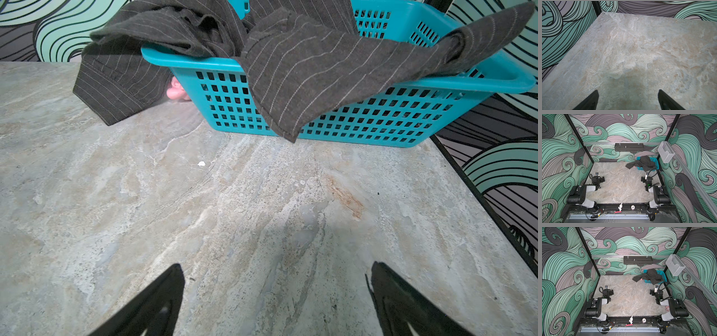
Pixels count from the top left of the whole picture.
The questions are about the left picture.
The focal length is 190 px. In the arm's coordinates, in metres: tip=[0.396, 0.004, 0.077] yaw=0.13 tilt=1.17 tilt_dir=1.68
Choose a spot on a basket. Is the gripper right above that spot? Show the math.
Basket: pixel (378, 116)
Spot straight below the gripper: (268, 296)
Error right in the image ≈ 0.114 m
Error up in the image ≈ 0.145 m
Image right, in the arm's axes = (cos(yaw), sin(yaw)) = (cos(0.13), sin(0.13)) = (0.992, 0.130)
Image up, in the arm's axes = (-sin(yaw), cos(yaw)) = (-0.130, 0.992)
Move = error right * image right + error up * image up = 0.114 * (0.992, 0.130) + 0.145 * (-0.130, 0.992) = (0.094, 0.159) m
Target = tip + move = (0.396, 0.004) + (0.094, 0.159) = (0.490, 0.163) m
Length of the move = sqrt(0.094^2 + 0.159^2) = 0.185 m
Lined up (within 0.02 m)? 0.185 >= 0.02, so no
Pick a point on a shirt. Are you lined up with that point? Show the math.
Shirt: pixel (305, 67)
Spot straight below the gripper: (268, 296)
Error right in the image ≈ 0.024 m
Error up in the image ≈ 0.129 m
Image right, in the arm's axes = (cos(yaw), sin(yaw)) = (cos(0.13), sin(0.13)) = (0.992, 0.130)
Image up, in the arm's axes = (-sin(yaw), cos(yaw)) = (-0.130, 0.992)
Move = error right * image right + error up * image up = 0.024 * (0.992, 0.130) + 0.129 * (-0.130, 0.992) = (0.007, 0.131) m
Target = tip + move = (0.396, 0.004) + (0.007, 0.131) = (0.403, 0.135) m
Length of the move = sqrt(0.007^2 + 0.131^2) = 0.131 m
Lined up (within 0.02 m)? 0.131 >= 0.02, so no
